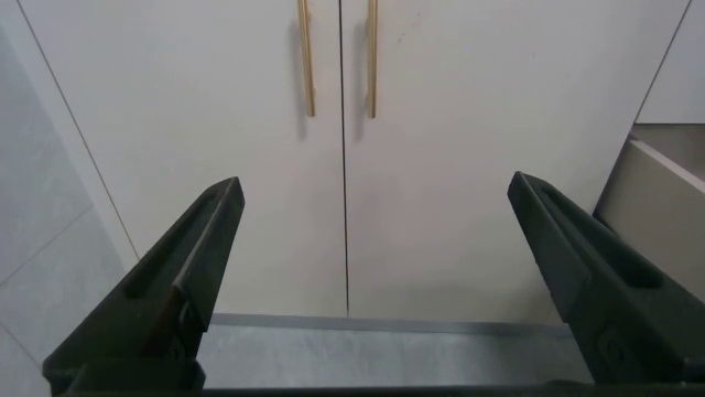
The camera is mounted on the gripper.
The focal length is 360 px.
Prompt: Please report the distance between the lens and the point at (646, 25). Give it in centimeters. A rough figure will do. Write numbers in words.
Response: Forty-three centimetres

Prompt: Guess how far the point at (104, 27) is from the lens. Give it in centimeters. A rough figure will do. Write numbers in words.
Response: Forty-four centimetres

Prompt: Give the depth of the point at (592, 167) relative to the camera. Give it in centimeters. A rough figure will do. Write numbers in words.
Response: Fifty-five centimetres

